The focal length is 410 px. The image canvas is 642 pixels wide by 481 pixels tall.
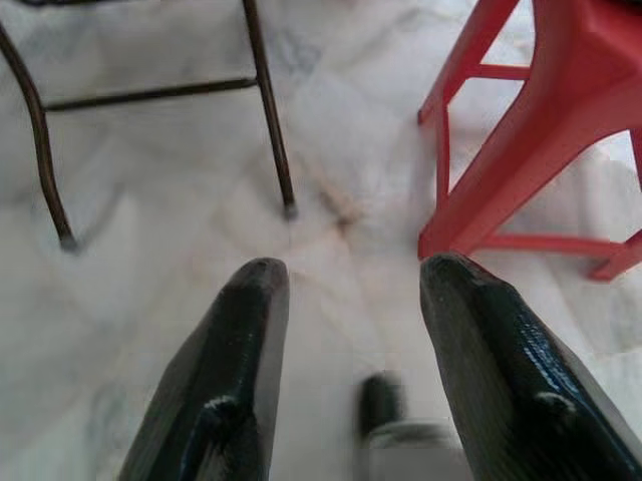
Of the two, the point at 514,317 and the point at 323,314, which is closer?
the point at 514,317

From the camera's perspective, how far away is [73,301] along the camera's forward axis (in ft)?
2.408

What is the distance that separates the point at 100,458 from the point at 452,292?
73.6 cm

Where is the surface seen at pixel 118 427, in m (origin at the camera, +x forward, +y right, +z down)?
(0.640, -0.325, 0.294)

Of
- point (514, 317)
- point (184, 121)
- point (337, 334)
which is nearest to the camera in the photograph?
point (514, 317)

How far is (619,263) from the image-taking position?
0.625 metres

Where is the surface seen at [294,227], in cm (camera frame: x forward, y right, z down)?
(74.3, -5.5, -2.5)

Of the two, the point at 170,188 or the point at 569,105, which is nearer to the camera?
the point at 569,105

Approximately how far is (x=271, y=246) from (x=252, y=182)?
5.48 inches

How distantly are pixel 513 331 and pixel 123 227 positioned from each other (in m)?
0.829

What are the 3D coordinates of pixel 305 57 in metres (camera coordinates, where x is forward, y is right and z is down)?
(0.861, -0.041, -0.392)

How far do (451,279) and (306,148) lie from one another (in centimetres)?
74.4

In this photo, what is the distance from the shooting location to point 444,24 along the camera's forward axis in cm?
87.1

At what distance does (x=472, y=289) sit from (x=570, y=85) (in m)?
0.334

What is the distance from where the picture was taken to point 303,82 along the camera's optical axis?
845 millimetres

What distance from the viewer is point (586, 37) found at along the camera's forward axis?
30.8 cm

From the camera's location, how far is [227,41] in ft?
2.814

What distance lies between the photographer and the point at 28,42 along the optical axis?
0.873m

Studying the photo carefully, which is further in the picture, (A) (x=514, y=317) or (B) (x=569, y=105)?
(B) (x=569, y=105)

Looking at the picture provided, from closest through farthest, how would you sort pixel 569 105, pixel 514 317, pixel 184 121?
pixel 514 317, pixel 569 105, pixel 184 121

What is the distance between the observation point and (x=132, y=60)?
852 mm

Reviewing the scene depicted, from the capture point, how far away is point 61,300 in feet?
2.418

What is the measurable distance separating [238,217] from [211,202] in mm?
67
